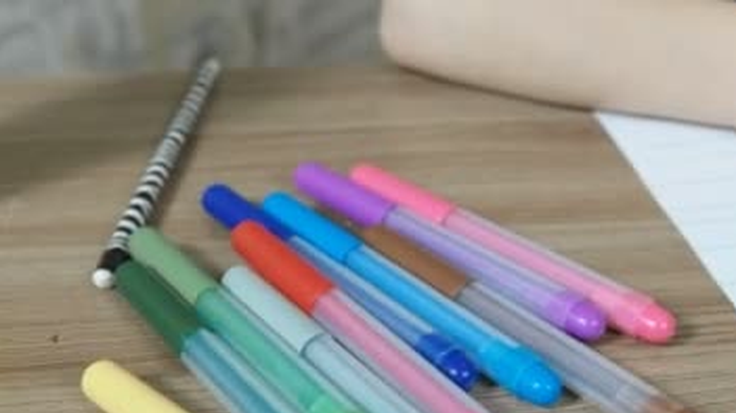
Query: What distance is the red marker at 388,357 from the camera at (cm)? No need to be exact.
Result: Estimated at 59cm.
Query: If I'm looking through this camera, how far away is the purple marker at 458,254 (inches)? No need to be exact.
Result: Roughly 26in from the viewpoint.
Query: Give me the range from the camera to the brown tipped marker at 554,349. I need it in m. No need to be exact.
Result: The camera is 0.60m from the brown tipped marker at 554,349.
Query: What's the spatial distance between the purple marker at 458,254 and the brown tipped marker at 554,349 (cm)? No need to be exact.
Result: Roughly 7cm in a straight line.
